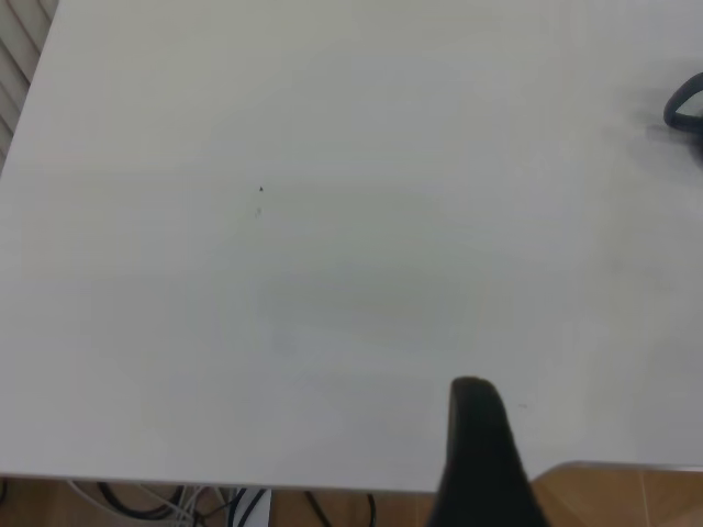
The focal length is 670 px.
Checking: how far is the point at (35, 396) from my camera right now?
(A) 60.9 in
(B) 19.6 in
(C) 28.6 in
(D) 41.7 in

B

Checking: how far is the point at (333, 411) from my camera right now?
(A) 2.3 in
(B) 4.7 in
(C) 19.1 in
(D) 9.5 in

C

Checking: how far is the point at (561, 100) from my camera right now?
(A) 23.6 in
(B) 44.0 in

A

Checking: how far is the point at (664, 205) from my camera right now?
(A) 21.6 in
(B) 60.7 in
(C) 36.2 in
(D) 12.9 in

A

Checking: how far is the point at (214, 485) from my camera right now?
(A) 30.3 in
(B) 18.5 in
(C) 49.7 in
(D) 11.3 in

B

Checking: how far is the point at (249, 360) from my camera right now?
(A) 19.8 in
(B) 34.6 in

A

